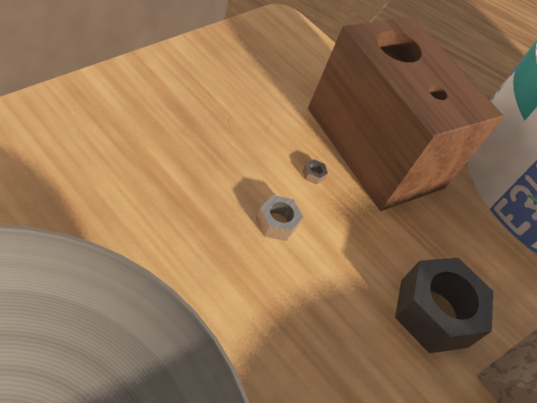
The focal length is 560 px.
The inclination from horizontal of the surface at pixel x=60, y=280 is 54°.
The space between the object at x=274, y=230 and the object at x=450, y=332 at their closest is 4.9 centimetres.
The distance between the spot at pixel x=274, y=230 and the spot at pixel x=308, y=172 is 3.8 centimetres.
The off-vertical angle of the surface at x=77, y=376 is 57°.
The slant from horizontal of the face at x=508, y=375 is 55°.
